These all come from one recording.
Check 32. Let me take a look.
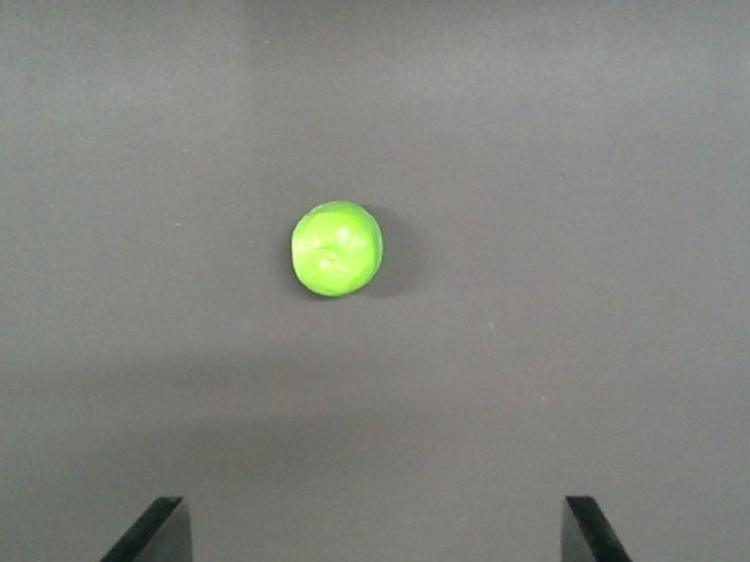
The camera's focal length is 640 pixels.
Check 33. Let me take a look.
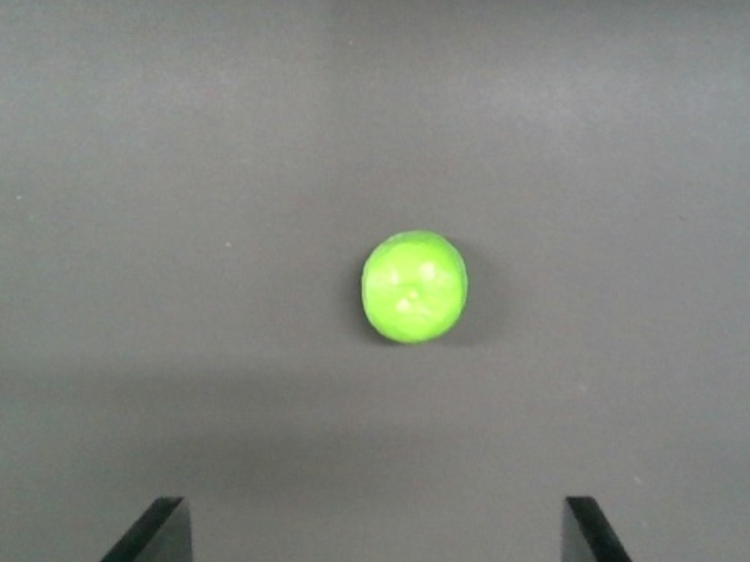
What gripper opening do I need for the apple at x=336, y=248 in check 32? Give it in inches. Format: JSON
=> {"estimate_in": 2.9}
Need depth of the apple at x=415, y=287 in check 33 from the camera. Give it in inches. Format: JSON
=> {"estimate_in": 16.3}
